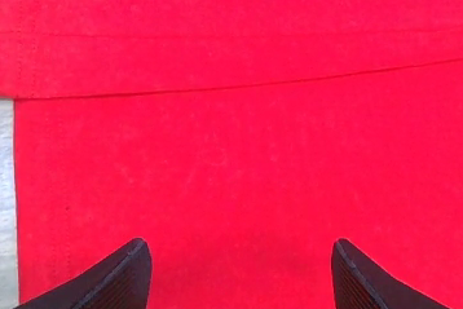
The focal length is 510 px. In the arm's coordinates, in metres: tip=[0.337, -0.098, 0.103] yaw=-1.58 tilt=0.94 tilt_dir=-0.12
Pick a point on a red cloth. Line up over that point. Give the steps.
Red cloth: pixel (258, 67)
Where the gripper would land: (219, 239)
Error right in the picture ≈ 0.017 m
Error up in the picture ≈ 0.079 m
Picture right, in the arm's axes = (cos(yaw), sin(yaw)) = (cos(-1.58), sin(-1.58)) = (-0.009, -1.000)
Picture up, in the arm's axes = (-sin(yaw), cos(yaw)) = (1.000, -0.009)
Move = error right · picture right + error up · picture up = 0.017 · (-0.009, -1.000) + 0.079 · (1.000, -0.009) = (0.079, -0.018) m
Target = tip + move = (0.337, -0.098) + (0.079, -0.018) = (0.416, -0.116) m
Length of the move = √(0.079² + (-0.018)²) = 0.081 m
Already lined up (within 0.02 m)? 0.081 ≥ 0.02, so no
